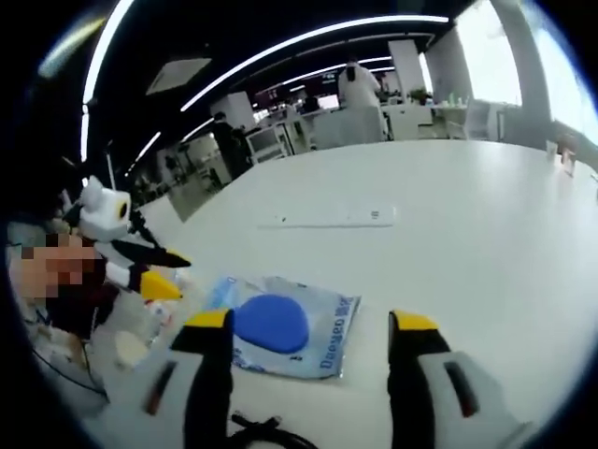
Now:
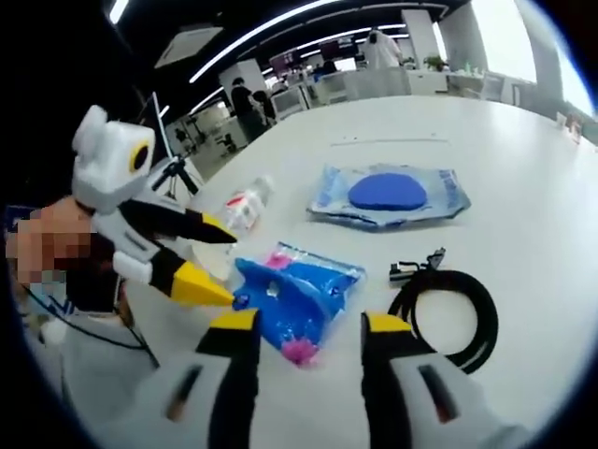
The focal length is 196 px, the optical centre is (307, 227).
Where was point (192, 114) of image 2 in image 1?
[184, 142]
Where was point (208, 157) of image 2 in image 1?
[196, 188]
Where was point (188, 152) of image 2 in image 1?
[176, 181]
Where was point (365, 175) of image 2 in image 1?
[257, 292]
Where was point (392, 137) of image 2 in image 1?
[323, 220]
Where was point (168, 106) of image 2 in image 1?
[159, 132]
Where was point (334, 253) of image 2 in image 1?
hidden
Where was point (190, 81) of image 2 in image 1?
[181, 110]
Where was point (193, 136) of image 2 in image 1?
[184, 164]
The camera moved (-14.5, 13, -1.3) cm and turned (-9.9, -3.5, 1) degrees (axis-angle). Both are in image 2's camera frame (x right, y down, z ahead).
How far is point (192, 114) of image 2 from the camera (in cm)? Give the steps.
Same point in image 1: (184, 142)
Lens distortion: too large to triangulate
Depth ≈ 418.2 cm
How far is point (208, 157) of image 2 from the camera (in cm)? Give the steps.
Same point in image 1: (196, 188)
Lens distortion: too large to triangulate
Depth ≈ 444.2 cm
